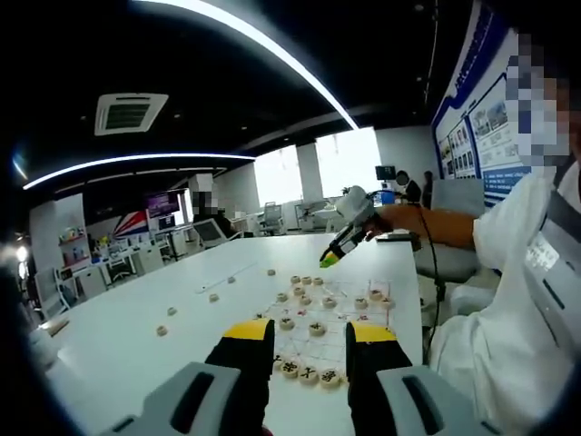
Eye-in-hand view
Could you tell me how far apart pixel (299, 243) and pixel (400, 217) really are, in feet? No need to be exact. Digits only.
2
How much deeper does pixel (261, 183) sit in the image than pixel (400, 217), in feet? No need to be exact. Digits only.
18
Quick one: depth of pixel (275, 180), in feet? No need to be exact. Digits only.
18
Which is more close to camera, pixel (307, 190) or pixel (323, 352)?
pixel (323, 352)
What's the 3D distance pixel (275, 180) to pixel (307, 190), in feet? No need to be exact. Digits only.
4
